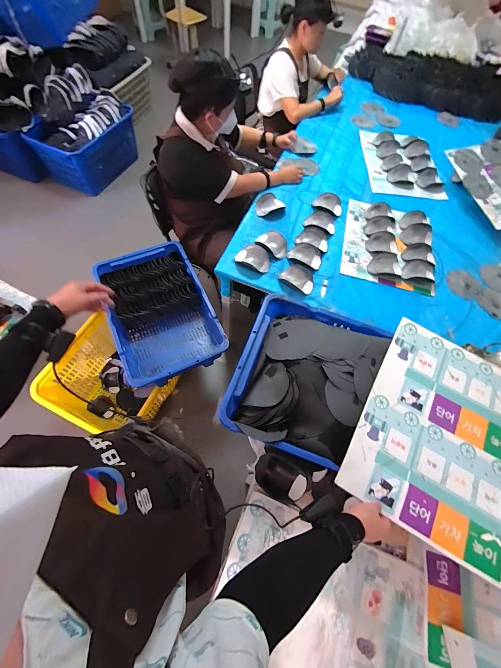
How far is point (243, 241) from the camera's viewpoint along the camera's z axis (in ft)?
3.95

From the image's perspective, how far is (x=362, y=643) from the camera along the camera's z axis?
672mm

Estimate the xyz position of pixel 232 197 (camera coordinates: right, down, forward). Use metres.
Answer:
(-0.084, -0.636, 1.324)

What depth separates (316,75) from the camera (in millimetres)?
1944

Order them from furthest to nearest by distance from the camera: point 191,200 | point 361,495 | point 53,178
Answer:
point 53,178, point 191,200, point 361,495

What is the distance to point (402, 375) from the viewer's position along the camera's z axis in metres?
0.81

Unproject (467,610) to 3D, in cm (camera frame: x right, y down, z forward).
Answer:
(50.7, 64.6, 66.2)

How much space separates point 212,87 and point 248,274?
69.0 cm

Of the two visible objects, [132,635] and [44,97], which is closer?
[132,635]

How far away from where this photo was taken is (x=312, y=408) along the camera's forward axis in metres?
0.75

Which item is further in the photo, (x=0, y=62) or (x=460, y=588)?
(x=0, y=62)

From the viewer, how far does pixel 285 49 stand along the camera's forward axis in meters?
1.64

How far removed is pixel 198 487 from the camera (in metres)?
0.58

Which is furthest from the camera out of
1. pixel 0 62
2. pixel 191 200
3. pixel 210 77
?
pixel 0 62

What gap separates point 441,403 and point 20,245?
238.8cm

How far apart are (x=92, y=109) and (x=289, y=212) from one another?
6.144 feet

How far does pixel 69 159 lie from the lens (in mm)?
1954

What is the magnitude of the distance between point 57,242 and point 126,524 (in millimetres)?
2101

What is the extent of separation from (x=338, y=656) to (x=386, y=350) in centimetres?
75.0

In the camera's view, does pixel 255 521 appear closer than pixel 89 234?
Yes

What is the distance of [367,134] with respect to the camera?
1638 millimetres

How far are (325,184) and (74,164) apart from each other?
5.713ft

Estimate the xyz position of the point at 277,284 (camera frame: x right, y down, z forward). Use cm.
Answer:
(10.5, -19.4, 112.2)
